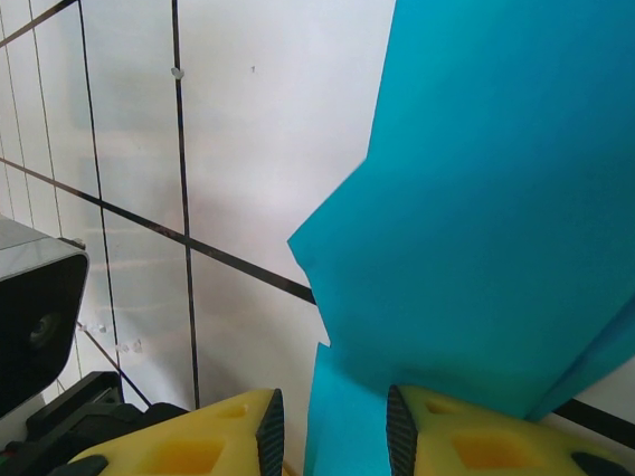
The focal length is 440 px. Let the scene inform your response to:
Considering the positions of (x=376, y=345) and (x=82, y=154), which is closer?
(x=376, y=345)

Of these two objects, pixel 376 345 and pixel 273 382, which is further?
pixel 273 382

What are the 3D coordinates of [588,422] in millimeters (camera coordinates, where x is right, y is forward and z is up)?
(43, 68, -30)

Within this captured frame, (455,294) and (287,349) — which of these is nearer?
(455,294)

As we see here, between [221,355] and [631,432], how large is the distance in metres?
0.13

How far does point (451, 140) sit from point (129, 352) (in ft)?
0.74

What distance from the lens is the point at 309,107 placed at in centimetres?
10.5

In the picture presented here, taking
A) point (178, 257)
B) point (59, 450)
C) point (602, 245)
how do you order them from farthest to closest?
1. point (178, 257)
2. point (59, 450)
3. point (602, 245)

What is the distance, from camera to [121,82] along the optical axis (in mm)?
189

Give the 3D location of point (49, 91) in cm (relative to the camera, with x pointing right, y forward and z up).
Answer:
(-16.7, 27.9, 9.2)

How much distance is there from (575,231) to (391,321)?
0.04 metres

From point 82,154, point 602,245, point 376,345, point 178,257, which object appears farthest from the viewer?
point 82,154

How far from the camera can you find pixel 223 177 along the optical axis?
139 millimetres

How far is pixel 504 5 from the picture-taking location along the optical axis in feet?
0.21

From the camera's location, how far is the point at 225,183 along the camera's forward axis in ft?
0.46

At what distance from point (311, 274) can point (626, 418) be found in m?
0.07

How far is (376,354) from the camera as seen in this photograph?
0.10m

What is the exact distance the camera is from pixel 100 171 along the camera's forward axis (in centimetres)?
23.0

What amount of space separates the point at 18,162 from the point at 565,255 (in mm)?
452

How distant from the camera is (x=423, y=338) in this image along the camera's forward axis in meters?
0.09

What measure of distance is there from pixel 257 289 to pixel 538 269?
8.6 cm

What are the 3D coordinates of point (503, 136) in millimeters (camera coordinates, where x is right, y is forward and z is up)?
(29, 68, 16)

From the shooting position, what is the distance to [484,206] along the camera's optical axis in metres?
0.07
